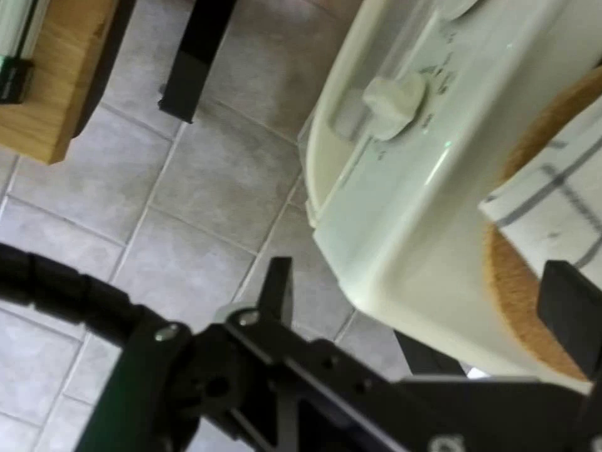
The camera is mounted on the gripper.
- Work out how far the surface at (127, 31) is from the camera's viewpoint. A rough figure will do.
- 1089 mm
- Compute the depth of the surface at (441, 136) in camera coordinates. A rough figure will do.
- 257 mm
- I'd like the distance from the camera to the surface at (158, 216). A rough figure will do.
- 1211 mm
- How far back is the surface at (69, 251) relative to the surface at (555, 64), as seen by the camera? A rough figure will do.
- 1002 mm
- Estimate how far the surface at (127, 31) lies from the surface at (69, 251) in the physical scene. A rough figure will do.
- 571 mm
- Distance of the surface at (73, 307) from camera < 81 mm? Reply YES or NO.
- NO
